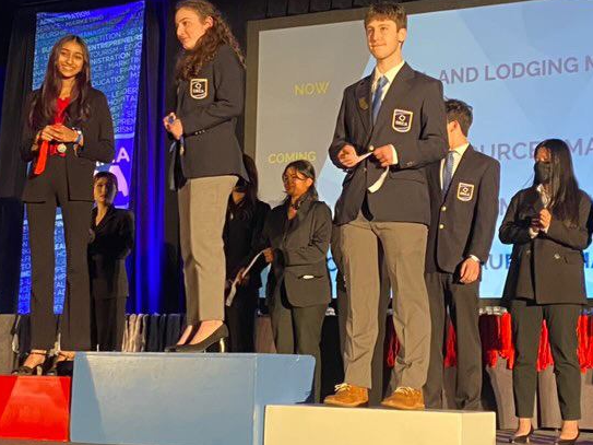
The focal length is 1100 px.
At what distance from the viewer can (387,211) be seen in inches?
136

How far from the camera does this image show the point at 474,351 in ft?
16.1

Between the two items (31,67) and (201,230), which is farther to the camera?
(31,67)

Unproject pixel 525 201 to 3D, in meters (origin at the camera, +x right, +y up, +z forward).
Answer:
(1.00, 0.09, 4.77)

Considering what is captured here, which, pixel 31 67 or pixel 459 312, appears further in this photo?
pixel 31 67

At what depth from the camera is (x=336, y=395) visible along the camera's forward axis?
3644 millimetres

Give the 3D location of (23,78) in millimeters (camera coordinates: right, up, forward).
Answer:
(-2234, 1181, 8988)

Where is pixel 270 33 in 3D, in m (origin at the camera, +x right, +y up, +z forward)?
(-0.19, 1.38, 7.95)

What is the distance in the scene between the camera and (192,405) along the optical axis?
374cm

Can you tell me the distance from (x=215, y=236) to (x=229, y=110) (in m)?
0.44

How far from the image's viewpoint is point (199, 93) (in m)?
3.83

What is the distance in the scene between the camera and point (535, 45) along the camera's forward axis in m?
6.83

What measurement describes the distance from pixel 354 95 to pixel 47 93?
1.26 metres

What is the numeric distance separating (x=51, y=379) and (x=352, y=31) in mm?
4241

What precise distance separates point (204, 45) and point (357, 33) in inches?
150

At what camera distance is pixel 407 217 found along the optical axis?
347 cm

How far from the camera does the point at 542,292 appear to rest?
448cm

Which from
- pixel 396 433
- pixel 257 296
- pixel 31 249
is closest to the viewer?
pixel 396 433

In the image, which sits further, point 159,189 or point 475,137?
point 159,189

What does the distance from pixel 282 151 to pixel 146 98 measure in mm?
1277

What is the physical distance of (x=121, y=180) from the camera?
326 inches

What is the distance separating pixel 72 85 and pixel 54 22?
16.2 feet

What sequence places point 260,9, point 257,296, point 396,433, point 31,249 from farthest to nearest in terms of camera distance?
1. point 260,9
2. point 257,296
3. point 31,249
4. point 396,433
